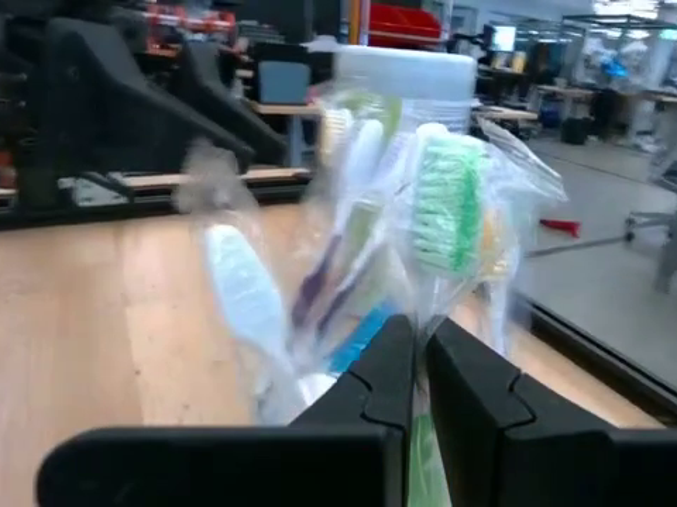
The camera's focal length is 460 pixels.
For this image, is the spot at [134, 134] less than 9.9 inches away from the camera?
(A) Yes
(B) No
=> (A)
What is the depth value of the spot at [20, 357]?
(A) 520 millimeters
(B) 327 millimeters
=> (B)
